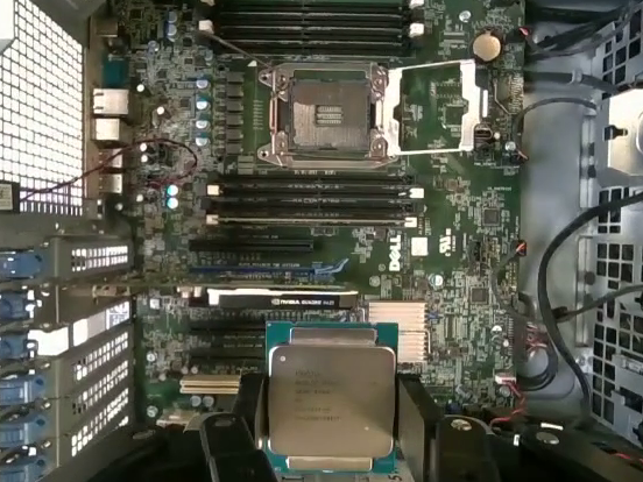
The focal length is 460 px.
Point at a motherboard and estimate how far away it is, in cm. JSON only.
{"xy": [326, 174], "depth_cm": 33.8}
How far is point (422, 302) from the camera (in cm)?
34.0
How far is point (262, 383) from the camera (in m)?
0.150
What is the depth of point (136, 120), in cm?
32.9
